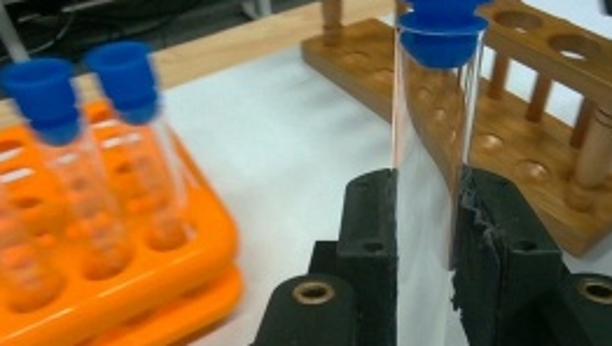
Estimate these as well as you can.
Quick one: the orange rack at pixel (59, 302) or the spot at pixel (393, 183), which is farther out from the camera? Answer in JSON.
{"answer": "orange rack at pixel (59, 302)"}
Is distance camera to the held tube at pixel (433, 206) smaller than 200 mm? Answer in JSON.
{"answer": true}
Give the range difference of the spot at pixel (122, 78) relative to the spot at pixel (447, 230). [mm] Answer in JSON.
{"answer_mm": 64}
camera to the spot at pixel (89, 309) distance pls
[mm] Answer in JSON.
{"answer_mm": 173}
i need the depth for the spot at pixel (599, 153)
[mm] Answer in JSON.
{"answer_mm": 203}
